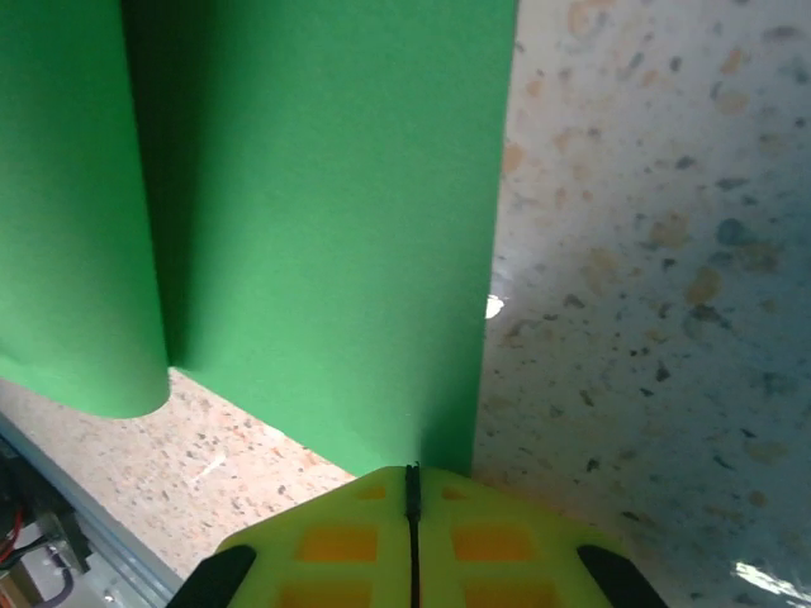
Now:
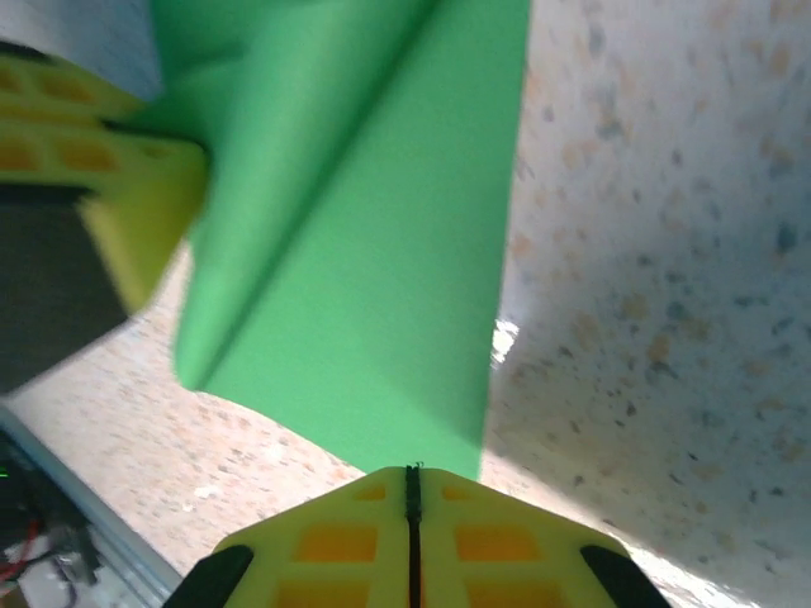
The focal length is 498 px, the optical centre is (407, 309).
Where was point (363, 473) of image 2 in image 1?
[333, 459]
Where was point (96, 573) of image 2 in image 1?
[88, 560]
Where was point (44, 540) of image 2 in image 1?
[34, 527]
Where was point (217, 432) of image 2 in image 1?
[181, 416]
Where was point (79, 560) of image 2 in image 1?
[67, 548]
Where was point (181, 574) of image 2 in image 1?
[167, 564]
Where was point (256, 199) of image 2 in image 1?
moved
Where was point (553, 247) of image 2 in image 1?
[551, 160]
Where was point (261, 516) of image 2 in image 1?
[235, 505]
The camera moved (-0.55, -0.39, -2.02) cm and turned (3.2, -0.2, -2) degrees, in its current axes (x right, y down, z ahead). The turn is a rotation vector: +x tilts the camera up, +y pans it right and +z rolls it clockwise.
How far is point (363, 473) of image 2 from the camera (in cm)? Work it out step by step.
Same point in image 1: (333, 459)
Lens distortion: small
Corrected for the turn = (333, 459) rotated by (-3.2, 0.2, 2) degrees = (328, 487)
Parallax in x = 328 - 363 = -35 px
Pixels from centre = 328 - 407 = -79 px
Depth = (focal length * move right - pixels from centre * move ahead) / parallax = (498 * (-0.55) - (-79) * (-2.02)) / (-35) = (-273.9 - 159.58) / (-35) = -433.48 / (-35) = 12.4 cm
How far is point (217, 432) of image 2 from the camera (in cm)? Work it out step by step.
Same point in image 1: (181, 416)
Lens distortion: small
Corrected for the turn = (181, 416) rotated by (-3.2, 0.2, 2) degrees = (176, 437)
Parallax in x = 176 - 217 = -41 px
Pixels from centre = 176 - 407 = -231 px
Depth = (focal length * move right - pixels from centre * move ahead) / parallax = (498 * (-0.55) - (-231) * (-2.02)) / (-41) = (-273.9 - 466.62) / (-41) = -740.52 / (-41) = 18.1 cm
